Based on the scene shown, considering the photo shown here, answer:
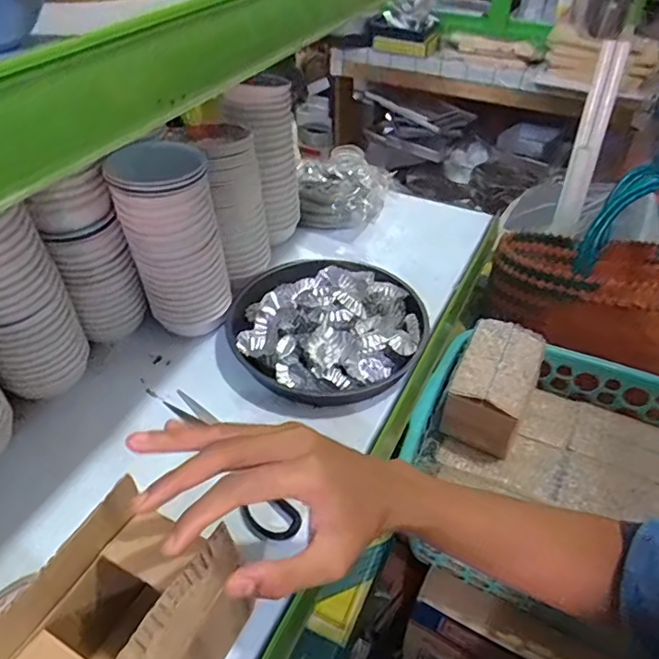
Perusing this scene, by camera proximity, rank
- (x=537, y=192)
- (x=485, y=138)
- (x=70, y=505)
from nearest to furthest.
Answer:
1. (x=70, y=505)
2. (x=537, y=192)
3. (x=485, y=138)

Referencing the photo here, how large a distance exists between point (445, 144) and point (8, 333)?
2.151 metres

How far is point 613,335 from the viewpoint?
2.397 ft

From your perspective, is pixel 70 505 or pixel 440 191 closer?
pixel 70 505

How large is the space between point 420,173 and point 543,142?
1.765 ft

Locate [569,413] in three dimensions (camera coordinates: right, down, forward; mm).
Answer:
(311, 108, 699)

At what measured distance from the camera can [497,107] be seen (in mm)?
2180

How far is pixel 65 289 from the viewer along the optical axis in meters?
0.517

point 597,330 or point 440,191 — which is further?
point 440,191

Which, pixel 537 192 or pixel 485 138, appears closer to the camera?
pixel 537 192

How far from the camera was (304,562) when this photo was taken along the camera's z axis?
0.296m

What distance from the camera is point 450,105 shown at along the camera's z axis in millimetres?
2154

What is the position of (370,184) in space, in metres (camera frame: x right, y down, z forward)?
(0.058, -0.206, 0.768)

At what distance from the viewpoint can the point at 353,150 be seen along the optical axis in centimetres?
97.4

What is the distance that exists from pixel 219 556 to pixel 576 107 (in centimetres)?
224.8

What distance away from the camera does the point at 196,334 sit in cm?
60.9

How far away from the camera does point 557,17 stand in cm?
200.8

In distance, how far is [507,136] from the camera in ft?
7.551

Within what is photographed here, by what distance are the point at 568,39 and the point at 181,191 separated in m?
1.943

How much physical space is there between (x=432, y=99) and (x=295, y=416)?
1966 mm

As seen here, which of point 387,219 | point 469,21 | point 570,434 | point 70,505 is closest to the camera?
point 70,505

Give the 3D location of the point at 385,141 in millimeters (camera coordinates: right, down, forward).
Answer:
(250, -842, 2423)

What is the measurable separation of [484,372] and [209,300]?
324 mm
